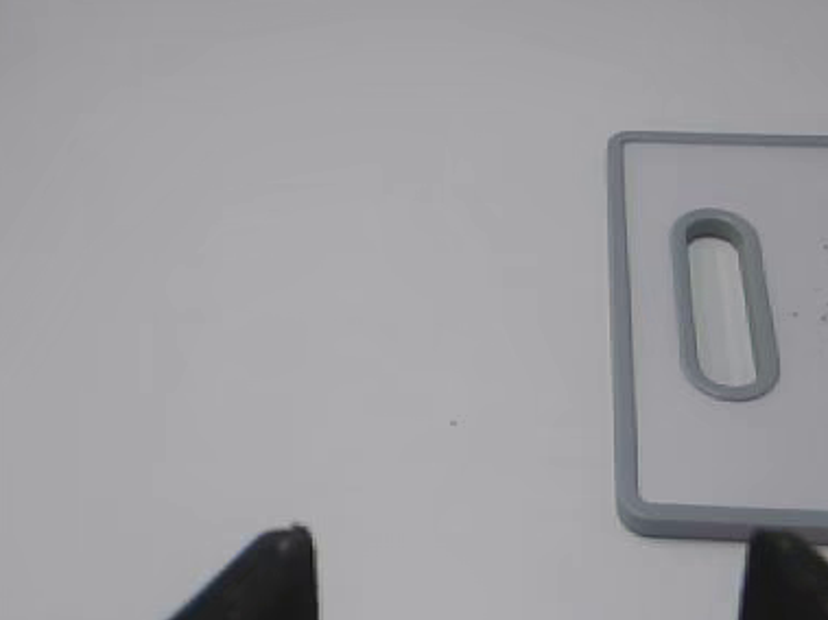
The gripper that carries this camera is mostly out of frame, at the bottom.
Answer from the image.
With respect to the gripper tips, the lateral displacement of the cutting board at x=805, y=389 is 11.6 cm right.
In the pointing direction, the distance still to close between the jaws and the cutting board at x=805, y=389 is 29.7 cm.
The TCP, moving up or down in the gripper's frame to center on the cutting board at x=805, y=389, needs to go 10.3 cm down.
